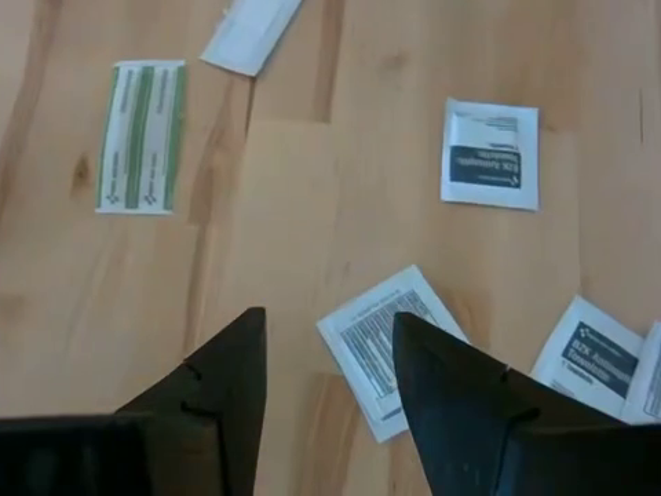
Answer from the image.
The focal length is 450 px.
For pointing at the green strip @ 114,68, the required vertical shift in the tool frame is up.
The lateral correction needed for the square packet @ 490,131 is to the right.
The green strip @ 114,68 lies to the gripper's left.
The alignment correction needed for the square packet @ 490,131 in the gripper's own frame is 0.093 m to the right and 0.035 m up.
